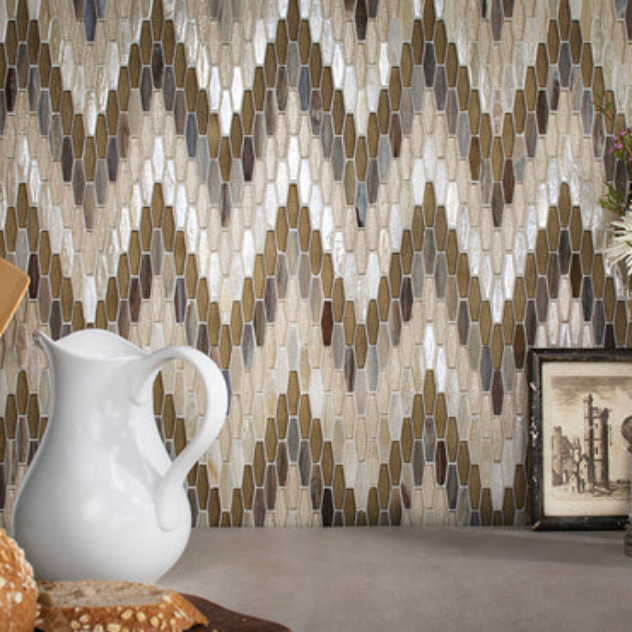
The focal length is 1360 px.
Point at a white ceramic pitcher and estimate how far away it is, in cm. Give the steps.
Position in the image: (110, 463)
Edge pixels: (89, 578), (130, 344)
Span in the image = sqrt((130 - 89)^2 + (578 - 344)^2) = 238 px
Real span ≈ 19.9 cm
Distance = focal length * real span / span in the image = 1360 * 19.9 / 238 = 113.7 cm
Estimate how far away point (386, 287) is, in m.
1.385
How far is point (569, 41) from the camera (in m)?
1.386
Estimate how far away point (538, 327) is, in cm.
138.9
